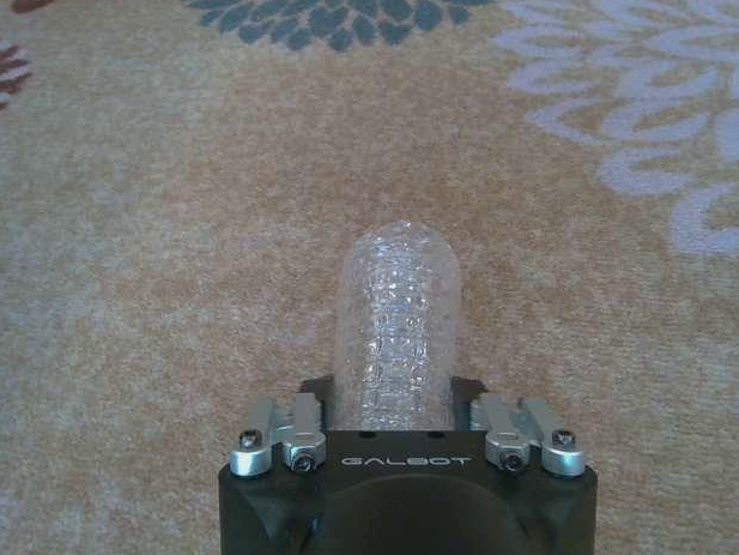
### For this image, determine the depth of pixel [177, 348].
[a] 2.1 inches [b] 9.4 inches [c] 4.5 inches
b

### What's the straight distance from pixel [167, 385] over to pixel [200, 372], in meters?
0.017 meters

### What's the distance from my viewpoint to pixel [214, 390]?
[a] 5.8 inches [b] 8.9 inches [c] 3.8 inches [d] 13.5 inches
b

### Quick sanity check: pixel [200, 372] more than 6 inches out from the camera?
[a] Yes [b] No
a

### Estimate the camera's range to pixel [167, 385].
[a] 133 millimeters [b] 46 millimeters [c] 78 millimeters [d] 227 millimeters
d

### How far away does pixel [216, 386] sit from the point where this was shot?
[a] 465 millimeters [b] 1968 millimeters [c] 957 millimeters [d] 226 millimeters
d

